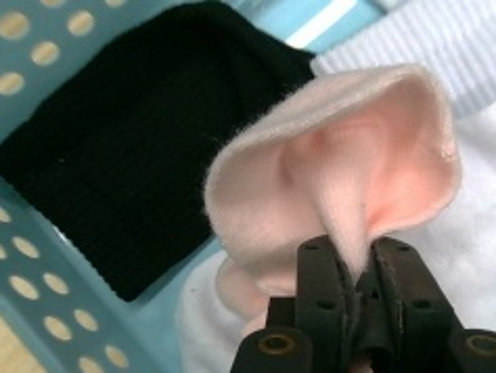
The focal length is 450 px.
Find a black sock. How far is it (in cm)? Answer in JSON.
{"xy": [132, 179], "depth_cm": 15.5}
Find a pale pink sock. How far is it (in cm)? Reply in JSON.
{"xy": [342, 179], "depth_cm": 10.9}
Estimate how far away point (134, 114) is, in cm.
15.6
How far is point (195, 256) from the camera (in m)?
0.160
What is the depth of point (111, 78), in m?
0.154
